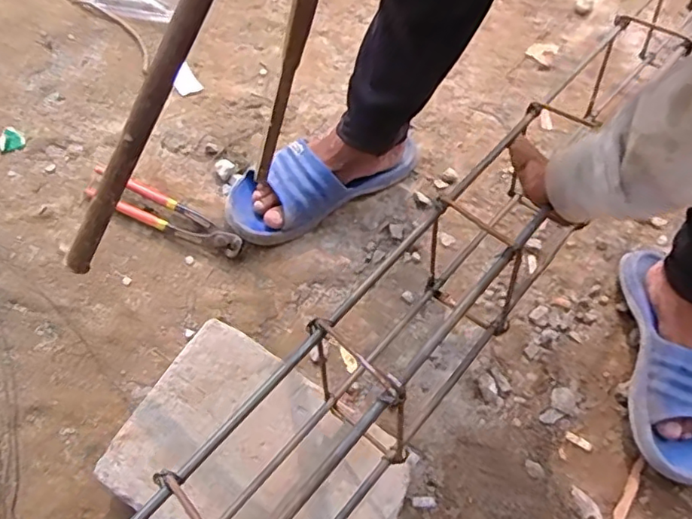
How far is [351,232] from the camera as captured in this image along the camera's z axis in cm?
75.8

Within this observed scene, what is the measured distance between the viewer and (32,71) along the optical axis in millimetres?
795

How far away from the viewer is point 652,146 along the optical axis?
0.450 metres

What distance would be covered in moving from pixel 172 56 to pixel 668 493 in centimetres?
68.7

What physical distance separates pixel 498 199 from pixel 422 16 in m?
0.324

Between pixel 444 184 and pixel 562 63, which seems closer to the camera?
pixel 444 184

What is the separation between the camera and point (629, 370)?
0.736m

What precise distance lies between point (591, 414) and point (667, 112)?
404 millimetres

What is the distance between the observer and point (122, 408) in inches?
23.85

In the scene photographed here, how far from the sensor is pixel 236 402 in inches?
21.76

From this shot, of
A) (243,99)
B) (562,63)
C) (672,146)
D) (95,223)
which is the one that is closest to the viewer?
(672,146)

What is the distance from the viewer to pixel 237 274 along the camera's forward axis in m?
0.704

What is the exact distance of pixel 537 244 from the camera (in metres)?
0.815

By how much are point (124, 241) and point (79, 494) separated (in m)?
0.307

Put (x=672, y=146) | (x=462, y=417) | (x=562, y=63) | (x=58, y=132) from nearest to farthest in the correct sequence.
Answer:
1. (x=672, y=146)
2. (x=462, y=417)
3. (x=58, y=132)
4. (x=562, y=63)

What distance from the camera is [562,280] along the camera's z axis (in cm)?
79.0

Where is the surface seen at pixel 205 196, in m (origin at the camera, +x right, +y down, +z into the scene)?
(-0.189, -0.083, 0.742)

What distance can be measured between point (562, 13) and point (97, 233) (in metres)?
0.878

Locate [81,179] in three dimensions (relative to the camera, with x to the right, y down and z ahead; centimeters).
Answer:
(-35.4, -10.7, 72.0)

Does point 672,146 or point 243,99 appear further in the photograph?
point 243,99

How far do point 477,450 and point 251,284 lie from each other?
327 millimetres

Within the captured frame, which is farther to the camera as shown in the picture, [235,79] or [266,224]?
[235,79]

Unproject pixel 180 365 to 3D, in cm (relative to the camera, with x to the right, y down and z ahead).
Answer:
(-17.0, 10.9, 55.9)
